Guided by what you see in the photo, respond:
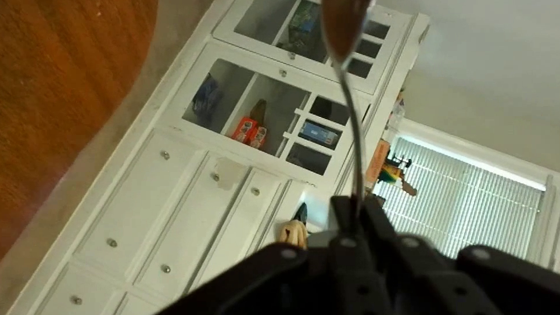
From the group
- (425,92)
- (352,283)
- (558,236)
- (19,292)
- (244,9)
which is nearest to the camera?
(352,283)

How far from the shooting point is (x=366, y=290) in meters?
0.096

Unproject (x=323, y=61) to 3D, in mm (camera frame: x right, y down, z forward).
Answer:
(215, -478, 2154)

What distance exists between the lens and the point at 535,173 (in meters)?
2.156

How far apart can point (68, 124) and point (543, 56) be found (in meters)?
2.204

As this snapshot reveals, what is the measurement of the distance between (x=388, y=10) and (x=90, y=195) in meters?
1.691

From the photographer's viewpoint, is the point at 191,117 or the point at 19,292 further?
the point at 191,117

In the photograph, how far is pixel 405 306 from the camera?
0.369 feet

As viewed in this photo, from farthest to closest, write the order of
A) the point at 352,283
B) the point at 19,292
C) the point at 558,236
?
the point at 558,236 → the point at 19,292 → the point at 352,283

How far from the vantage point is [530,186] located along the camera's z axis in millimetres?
2152

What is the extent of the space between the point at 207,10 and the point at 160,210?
1.103m

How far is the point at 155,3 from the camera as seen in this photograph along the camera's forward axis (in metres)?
0.530

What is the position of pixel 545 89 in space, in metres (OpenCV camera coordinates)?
(1.346, -0.345, 2.203)

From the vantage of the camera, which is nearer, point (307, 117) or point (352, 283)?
point (352, 283)

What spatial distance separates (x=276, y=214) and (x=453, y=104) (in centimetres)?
135.9

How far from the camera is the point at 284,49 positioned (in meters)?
2.186

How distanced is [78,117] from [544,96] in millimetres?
2394

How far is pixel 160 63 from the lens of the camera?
202.8 centimetres

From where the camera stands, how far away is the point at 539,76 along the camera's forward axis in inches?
84.64

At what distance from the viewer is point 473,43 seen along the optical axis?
7.081 ft

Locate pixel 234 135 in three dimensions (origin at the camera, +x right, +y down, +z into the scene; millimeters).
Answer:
(-220, -105, 2082)

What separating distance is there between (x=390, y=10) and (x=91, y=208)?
1.721 m
